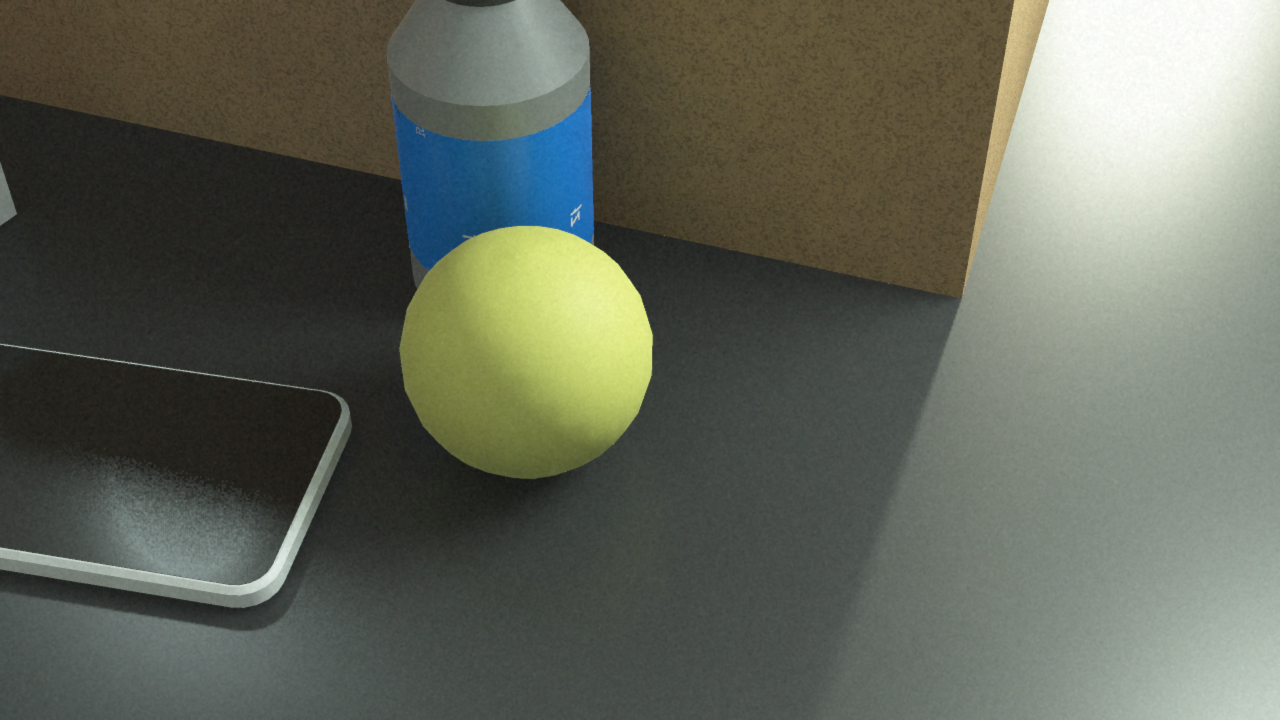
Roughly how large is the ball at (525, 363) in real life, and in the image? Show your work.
True span ≈ 6.4 cm
Opposite edges: (525, 226), (525, 477)
Span in pixels = 477 − 226 = 251 px
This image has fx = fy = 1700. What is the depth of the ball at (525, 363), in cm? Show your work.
Depth = focal length × true span / span in pixels = 1700 × 6.4 / 251 = 43.3 cm
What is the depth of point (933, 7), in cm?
45.4
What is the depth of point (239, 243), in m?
0.535
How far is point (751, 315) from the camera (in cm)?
51.1
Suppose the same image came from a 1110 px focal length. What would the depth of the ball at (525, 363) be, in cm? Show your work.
Depth = focal length × true span / span in pixels = 1110 × 6.4 / 251 = 28.3 cm
